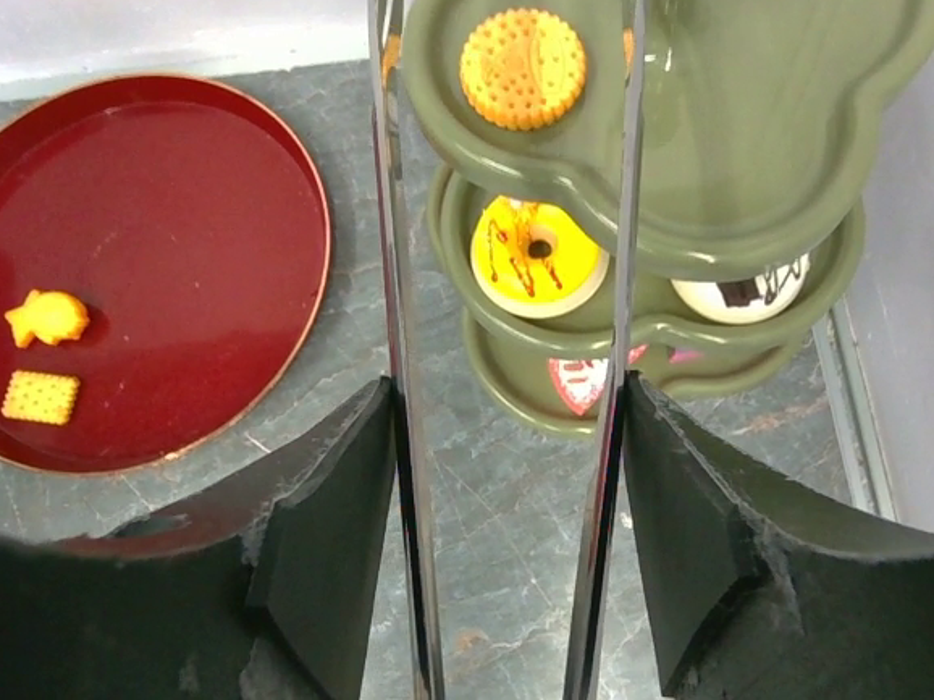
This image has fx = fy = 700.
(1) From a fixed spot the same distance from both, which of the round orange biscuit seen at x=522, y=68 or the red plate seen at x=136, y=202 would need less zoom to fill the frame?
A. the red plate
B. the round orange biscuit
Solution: A
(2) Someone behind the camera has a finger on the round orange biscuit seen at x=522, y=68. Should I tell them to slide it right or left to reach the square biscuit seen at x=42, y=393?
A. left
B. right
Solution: A
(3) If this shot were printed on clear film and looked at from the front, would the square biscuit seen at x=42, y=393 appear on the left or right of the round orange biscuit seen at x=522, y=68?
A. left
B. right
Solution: A
